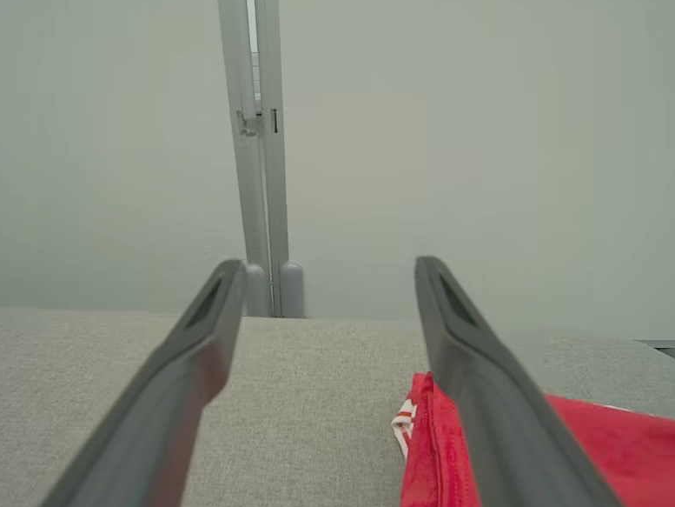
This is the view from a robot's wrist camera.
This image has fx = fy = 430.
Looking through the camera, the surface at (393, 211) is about 629 millimeters away.
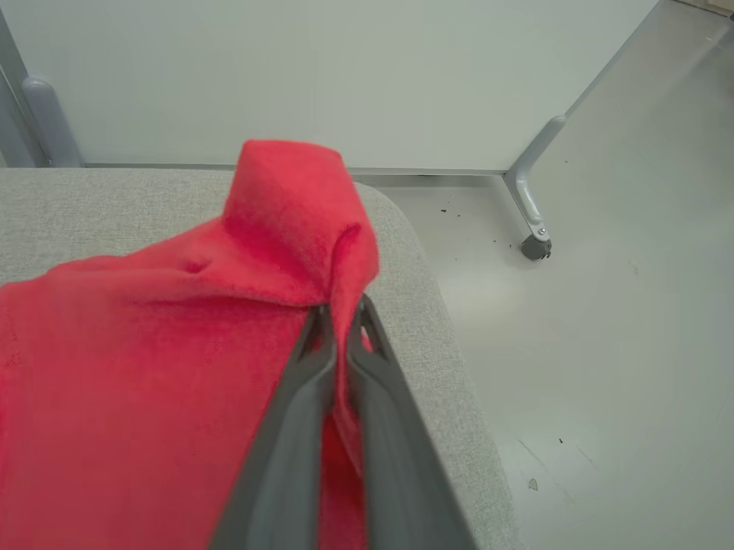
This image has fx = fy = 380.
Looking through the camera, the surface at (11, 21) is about 350 millimeters away.
